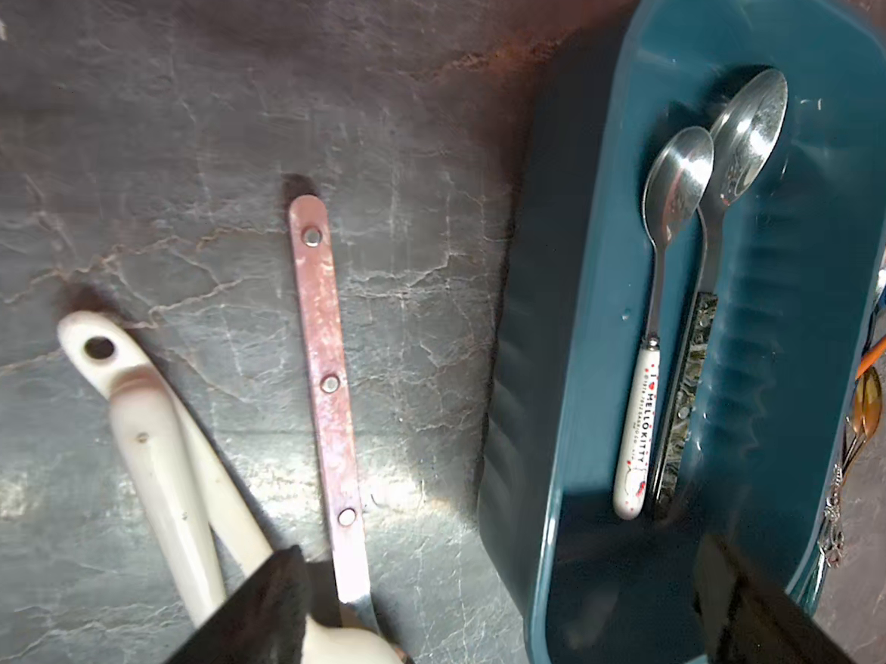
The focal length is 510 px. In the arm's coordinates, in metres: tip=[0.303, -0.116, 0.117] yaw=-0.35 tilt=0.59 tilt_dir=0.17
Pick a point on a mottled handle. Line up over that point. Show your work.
Mottled handle: pixel (689, 381)
Where the gripper would land: (359, 381)
Error right in the picture: about 0.159 m
Error up in the picture: about -0.027 m
Picture right, in the arm's axes = (cos(yaw), sin(yaw)) = (cos(-0.35), sin(-0.35)) = (0.939, -0.343)
Picture up, in the arm's axes = (-sin(yaw), cos(yaw)) = (0.343, 0.939)
Move = error right * picture right + error up * picture up = 0.159 * (0.939, -0.343) + (-0.027) * (0.343, 0.939) = (0.140, -0.080) m
Goal = tip + move = (0.303, -0.116) + (0.140, -0.080) = (0.443, -0.196) m
Distance to move = sqrt(0.140^2 + (-0.080)^2) = 0.161 m
Lined up before moving (within 0.02 m)? 0.161 >= 0.02, so no
